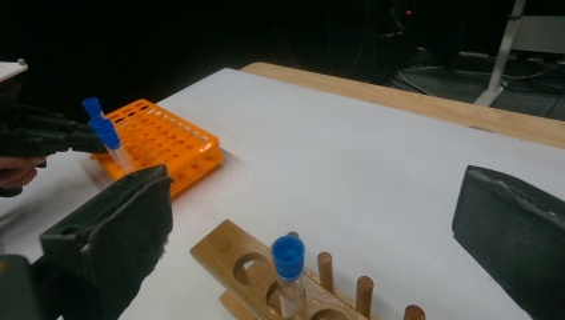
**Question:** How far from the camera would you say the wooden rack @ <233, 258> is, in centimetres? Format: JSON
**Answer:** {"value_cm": 18.8}

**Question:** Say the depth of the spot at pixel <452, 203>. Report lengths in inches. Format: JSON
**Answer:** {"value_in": 11.6}

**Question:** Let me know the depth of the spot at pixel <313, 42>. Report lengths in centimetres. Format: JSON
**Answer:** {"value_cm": 159.4}

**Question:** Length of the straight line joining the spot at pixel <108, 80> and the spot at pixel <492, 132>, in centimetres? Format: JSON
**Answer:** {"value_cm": 111.9}

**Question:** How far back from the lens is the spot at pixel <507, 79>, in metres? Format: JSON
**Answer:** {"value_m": 1.610}

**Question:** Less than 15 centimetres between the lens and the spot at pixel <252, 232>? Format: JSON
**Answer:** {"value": false}

